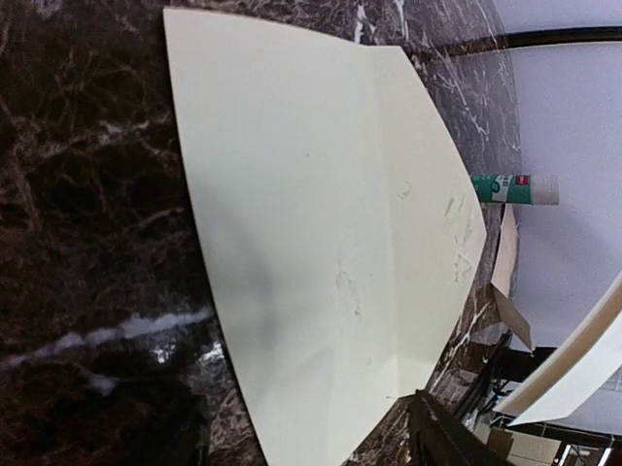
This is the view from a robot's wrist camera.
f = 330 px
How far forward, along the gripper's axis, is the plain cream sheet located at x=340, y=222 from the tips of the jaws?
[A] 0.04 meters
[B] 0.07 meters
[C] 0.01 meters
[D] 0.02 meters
B
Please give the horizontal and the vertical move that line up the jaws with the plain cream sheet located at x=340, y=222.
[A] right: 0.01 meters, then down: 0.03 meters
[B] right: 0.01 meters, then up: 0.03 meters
B
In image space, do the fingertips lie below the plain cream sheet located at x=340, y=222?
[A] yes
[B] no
A
